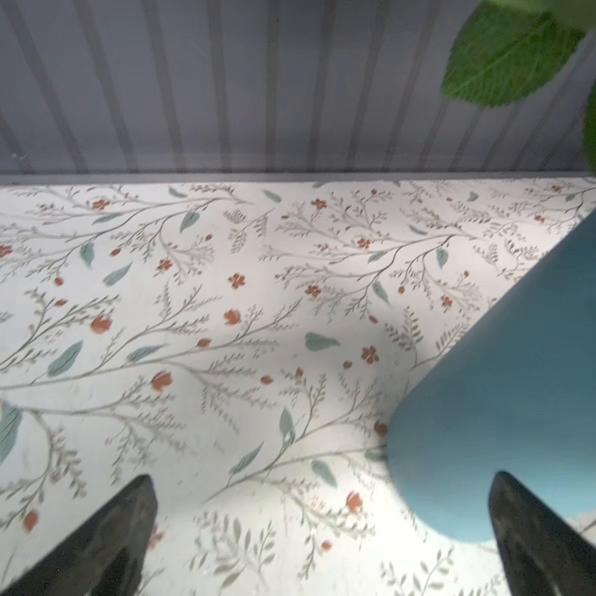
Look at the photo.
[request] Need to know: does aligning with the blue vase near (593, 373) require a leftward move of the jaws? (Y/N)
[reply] N.
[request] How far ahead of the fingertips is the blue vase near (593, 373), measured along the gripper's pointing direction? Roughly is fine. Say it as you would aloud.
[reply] Two centimetres.
